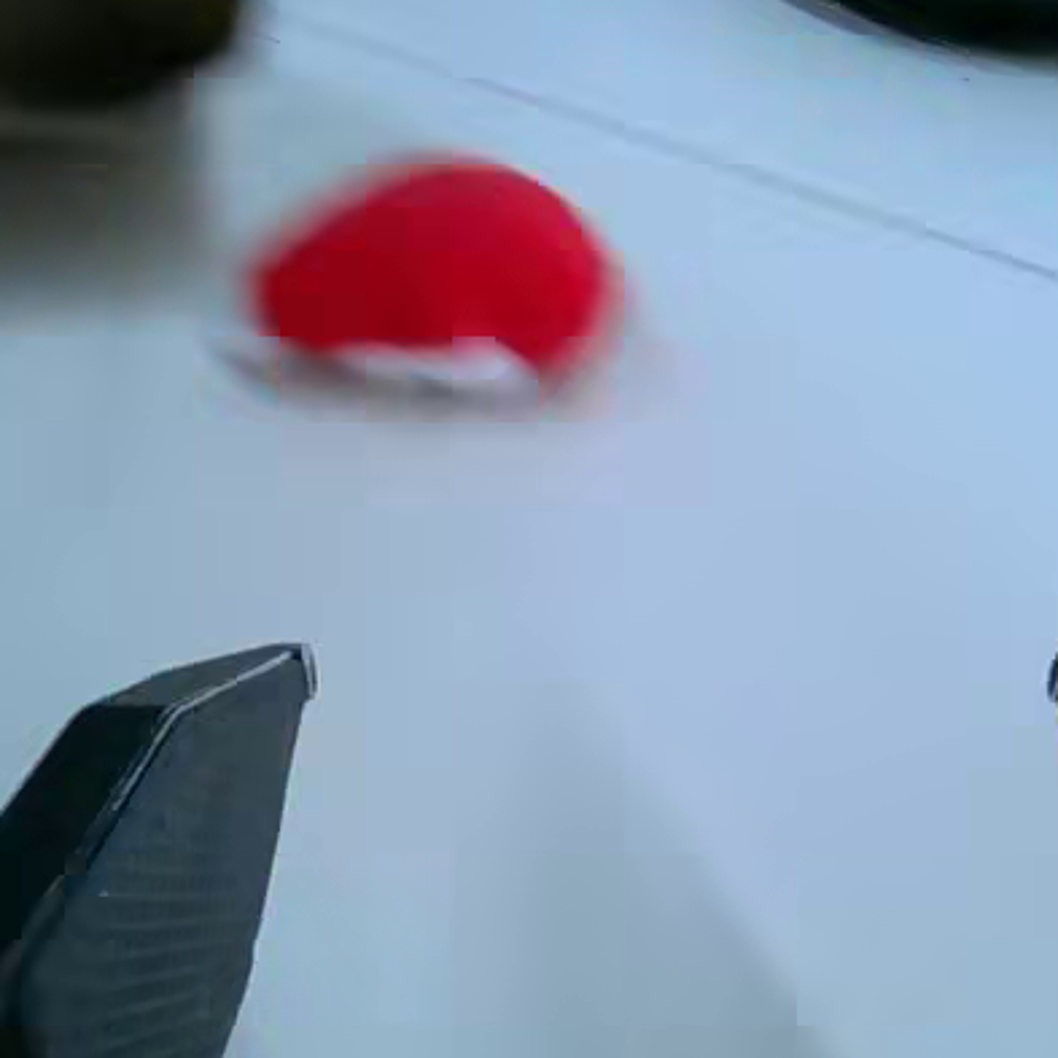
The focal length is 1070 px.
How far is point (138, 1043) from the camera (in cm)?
6.5
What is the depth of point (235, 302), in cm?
23.7
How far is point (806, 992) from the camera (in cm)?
13.7
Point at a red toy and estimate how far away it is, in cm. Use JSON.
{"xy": [448, 273], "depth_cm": 21.1}
